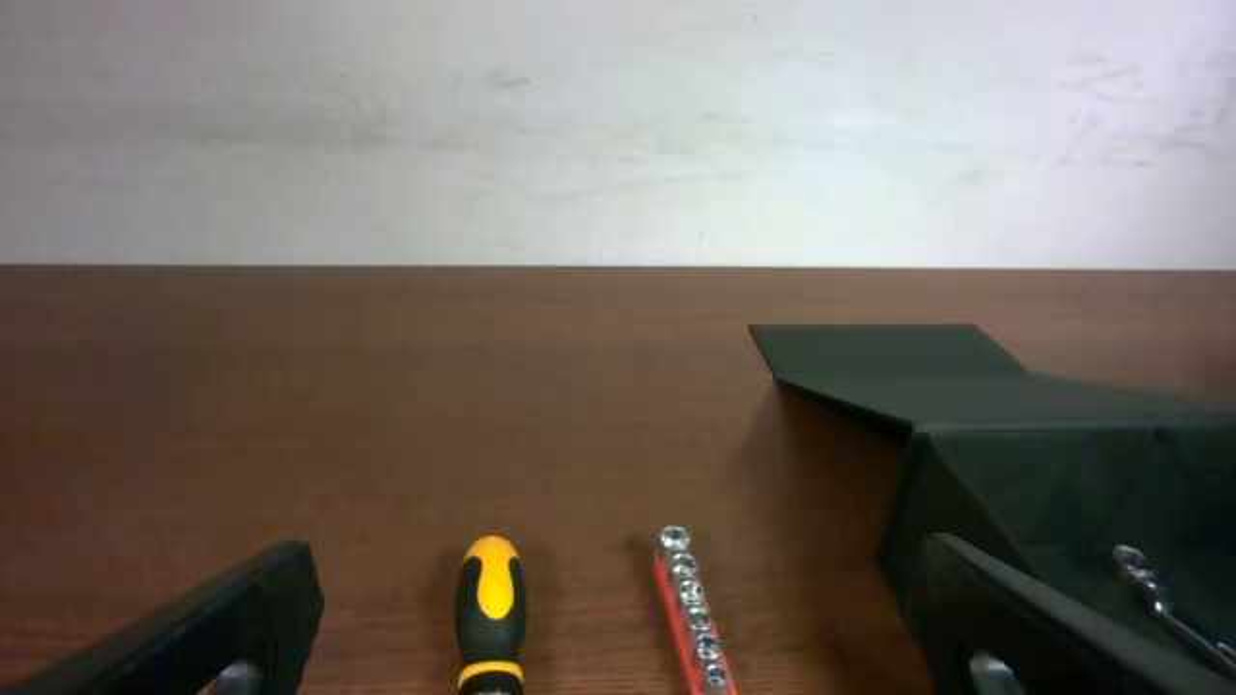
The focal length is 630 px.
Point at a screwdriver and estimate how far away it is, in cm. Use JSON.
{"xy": [491, 599], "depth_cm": 25.2}
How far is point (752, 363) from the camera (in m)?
0.478
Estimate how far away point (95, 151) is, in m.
0.522
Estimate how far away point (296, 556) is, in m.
0.089
